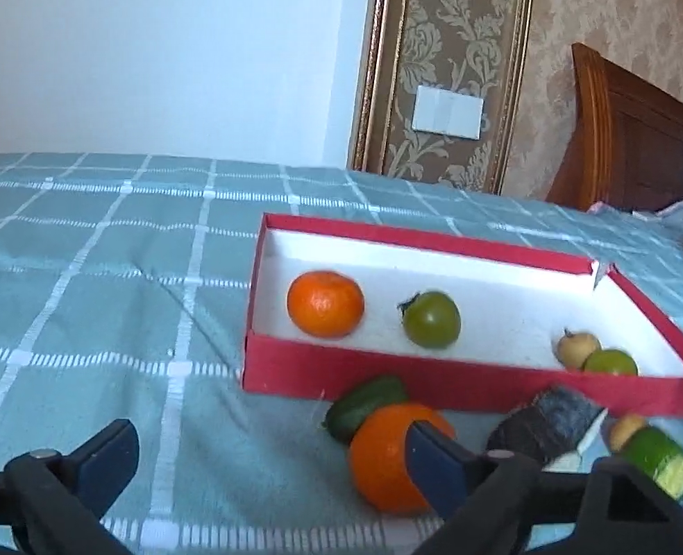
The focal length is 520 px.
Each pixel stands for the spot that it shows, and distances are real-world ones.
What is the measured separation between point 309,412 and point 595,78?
4.052ft

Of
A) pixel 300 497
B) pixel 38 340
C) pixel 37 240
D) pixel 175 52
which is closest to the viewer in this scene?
pixel 300 497

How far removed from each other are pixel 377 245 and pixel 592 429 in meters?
0.23

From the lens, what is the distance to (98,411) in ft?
0.68

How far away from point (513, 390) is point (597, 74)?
3.903ft

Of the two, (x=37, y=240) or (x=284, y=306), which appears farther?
(x=37, y=240)

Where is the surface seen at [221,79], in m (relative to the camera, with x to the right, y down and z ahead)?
(-0.204, -0.353, 0.850)

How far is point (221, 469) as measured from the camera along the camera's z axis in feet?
0.64

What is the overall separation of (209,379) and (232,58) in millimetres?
751

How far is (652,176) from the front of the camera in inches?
52.12

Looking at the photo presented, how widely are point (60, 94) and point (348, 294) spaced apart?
2.355ft

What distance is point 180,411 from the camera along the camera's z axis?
22.2 centimetres

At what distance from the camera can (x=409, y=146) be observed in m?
0.98

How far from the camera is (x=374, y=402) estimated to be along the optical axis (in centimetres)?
21.5

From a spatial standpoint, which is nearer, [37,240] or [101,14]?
[37,240]

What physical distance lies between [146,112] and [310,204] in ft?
1.48

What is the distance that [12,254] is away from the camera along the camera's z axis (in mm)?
327

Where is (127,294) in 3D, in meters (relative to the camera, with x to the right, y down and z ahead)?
(-0.136, 0.010, 0.309)

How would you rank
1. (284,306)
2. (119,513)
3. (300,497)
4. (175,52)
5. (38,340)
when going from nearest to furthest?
(119,513) → (300,497) → (38,340) → (284,306) → (175,52)

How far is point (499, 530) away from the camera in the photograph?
0.07 meters

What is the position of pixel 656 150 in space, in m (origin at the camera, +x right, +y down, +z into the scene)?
(0.956, -0.384, 1.312)

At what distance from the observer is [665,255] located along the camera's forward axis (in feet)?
2.27

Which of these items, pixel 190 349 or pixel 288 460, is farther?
pixel 190 349
